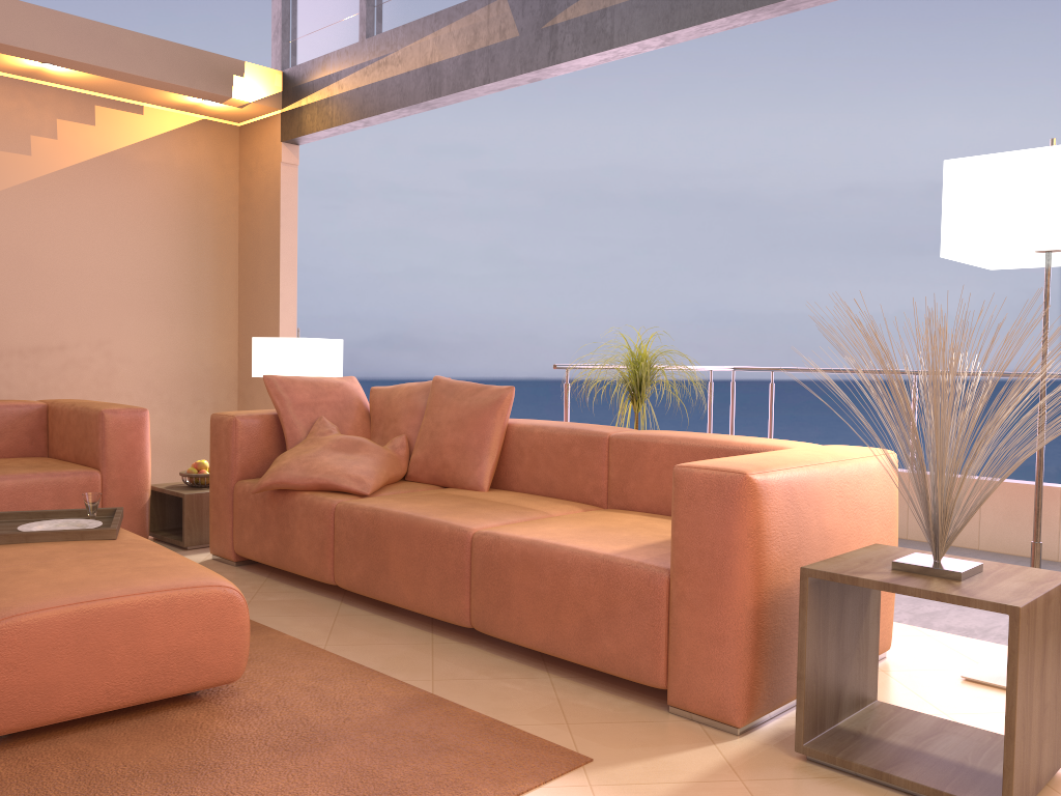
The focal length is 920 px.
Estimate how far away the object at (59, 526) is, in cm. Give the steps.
Edges: (18, 526), (102, 523)
Real span ≈ 26.8 cm
Span in pixels = √((102 − 18)² + (526 − 523)²) = 84 px
Distance from the camera = focal length × real span ÷ span in pixels = 920 × 26.8 ÷ 84 = 293.5 cm
